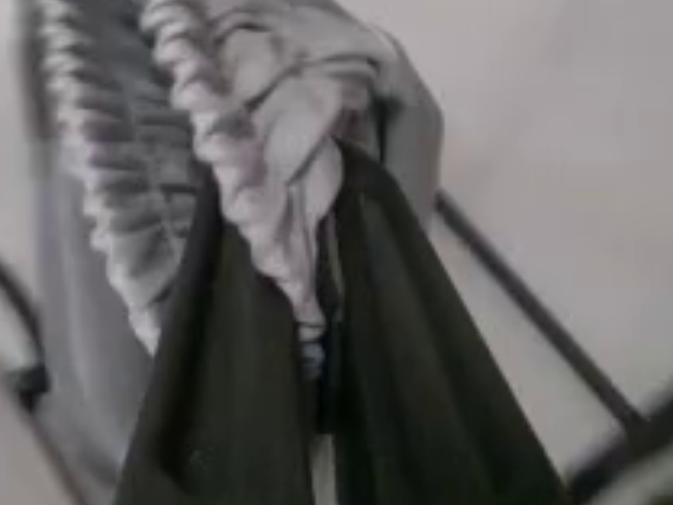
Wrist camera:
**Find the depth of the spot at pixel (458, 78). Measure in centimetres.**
125.1 centimetres

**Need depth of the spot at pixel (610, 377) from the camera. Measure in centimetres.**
112.0 centimetres

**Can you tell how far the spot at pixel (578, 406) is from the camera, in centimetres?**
109.8 centimetres

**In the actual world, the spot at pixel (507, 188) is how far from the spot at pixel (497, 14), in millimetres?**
246 millimetres

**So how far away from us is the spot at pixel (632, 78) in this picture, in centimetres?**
129.5 centimetres

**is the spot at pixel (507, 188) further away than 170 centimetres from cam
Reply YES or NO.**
NO

